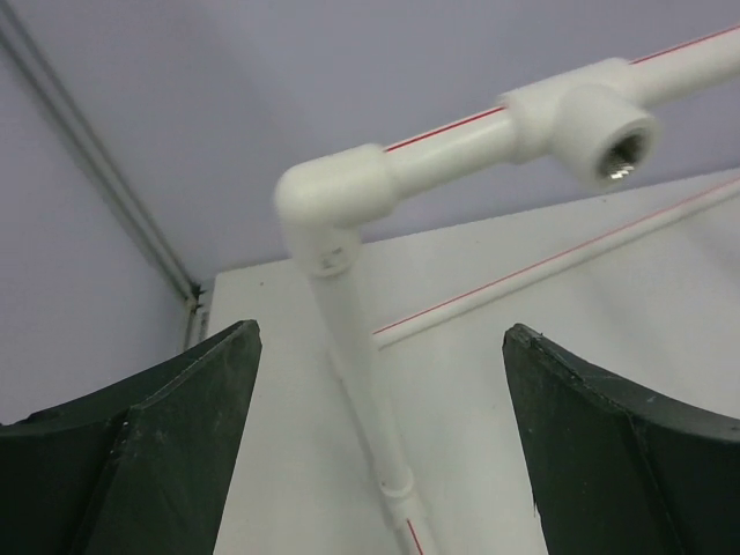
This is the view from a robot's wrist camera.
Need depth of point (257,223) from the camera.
69.6 centimetres
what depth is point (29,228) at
46.3 centimetres
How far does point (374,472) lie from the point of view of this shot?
49.0 centimetres
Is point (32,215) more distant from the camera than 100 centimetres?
nope
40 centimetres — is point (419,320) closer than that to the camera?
nope
